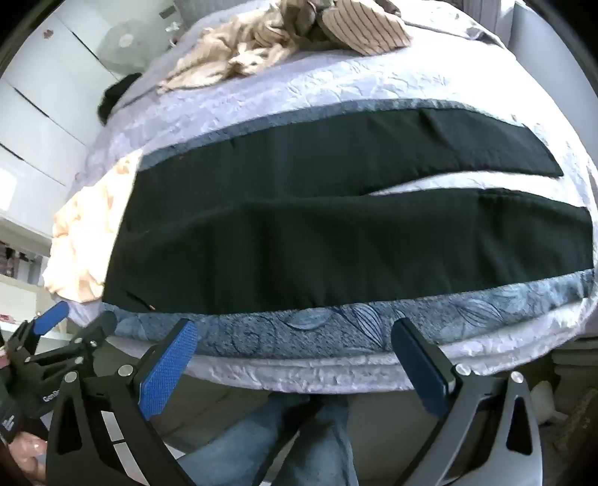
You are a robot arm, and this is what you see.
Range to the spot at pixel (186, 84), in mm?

~486 millimetres

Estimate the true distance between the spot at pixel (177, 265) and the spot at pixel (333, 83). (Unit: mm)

~393 millimetres

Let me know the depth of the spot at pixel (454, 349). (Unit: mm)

~175 millimetres

